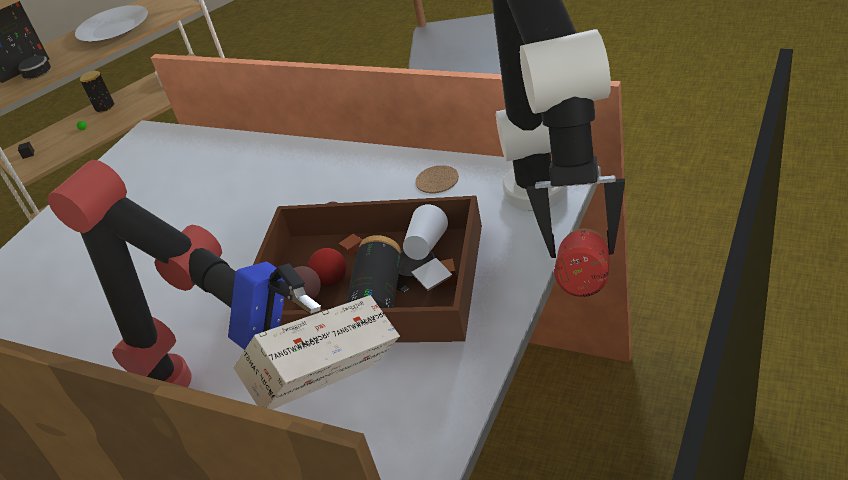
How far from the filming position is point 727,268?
3.539ft

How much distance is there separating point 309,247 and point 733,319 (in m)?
0.89

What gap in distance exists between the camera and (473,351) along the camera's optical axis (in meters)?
1.42

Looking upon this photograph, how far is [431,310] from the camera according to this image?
55.33 inches

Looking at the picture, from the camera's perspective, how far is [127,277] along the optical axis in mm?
1283

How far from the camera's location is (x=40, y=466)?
1.37 meters

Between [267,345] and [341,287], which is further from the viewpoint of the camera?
[341,287]

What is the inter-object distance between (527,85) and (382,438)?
57.4cm

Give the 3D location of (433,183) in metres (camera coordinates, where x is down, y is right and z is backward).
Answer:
(-0.118, 0.020, -1.790)

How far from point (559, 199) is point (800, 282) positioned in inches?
42.61

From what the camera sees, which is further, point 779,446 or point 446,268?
point 779,446

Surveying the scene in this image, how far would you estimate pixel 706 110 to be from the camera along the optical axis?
3.08 m

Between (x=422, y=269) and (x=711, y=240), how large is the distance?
135.5 cm

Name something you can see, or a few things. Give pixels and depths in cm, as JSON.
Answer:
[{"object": "block", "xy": [350, 244], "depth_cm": 165.9}, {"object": "cup", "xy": [424, 231], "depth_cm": 154.4}]

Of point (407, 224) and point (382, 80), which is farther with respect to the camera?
point (382, 80)

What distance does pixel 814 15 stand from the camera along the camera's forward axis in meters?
3.44

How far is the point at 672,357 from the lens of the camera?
2270 millimetres

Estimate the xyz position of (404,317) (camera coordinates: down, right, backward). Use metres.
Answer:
(0.129, -0.032, -1.424)
